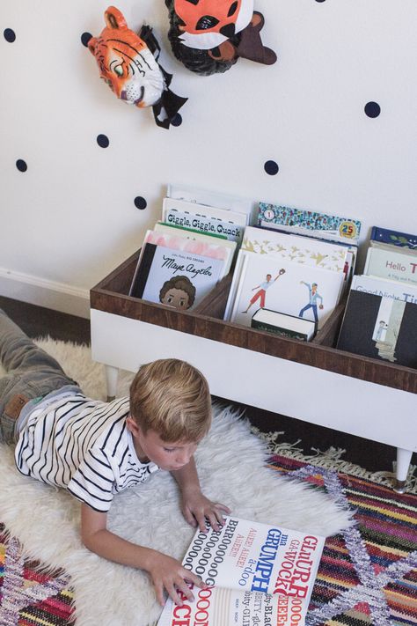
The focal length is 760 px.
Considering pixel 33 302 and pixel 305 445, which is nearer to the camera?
pixel 305 445

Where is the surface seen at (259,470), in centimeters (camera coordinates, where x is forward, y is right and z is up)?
(167, 11, -35)

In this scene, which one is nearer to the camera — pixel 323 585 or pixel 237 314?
pixel 323 585

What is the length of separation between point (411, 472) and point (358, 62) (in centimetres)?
90

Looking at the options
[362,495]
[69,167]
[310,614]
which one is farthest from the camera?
[69,167]

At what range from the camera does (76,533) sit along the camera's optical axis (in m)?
1.48

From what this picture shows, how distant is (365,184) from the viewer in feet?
5.51

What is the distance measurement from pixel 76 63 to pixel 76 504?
104cm

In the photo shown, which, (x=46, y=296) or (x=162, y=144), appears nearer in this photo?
(x=162, y=144)

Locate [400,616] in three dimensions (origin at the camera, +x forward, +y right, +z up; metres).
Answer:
(1.37, 0.35, -0.55)

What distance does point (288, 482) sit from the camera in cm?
164

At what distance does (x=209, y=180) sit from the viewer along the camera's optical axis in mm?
1845

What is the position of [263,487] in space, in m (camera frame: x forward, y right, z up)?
(1.62, 0.12, -0.37)

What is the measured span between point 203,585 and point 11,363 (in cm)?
72

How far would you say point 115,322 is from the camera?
171cm

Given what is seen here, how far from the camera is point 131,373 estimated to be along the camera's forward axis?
76.4 inches

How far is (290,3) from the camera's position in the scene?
1.56 m

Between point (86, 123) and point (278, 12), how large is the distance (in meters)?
0.57

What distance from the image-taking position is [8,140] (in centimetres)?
203

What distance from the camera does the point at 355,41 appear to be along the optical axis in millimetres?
1545

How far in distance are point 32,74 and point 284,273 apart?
0.81m

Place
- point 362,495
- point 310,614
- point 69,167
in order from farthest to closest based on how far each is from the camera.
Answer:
1. point 69,167
2. point 362,495
3. point 310,614

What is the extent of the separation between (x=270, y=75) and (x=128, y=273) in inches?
21.7
